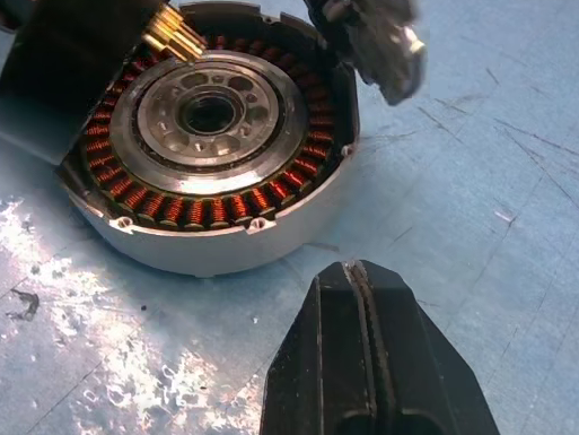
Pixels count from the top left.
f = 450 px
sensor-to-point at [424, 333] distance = 7.2 centimeters
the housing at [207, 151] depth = 13.5 centimeters
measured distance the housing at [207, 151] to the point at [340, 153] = 4.0 centimeters
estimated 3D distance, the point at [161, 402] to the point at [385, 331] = 8.1 centimeters
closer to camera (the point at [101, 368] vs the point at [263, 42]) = The point at [101, 368]
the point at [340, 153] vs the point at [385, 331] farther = The point at [340, 153]
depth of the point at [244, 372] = 12.9 centimeters
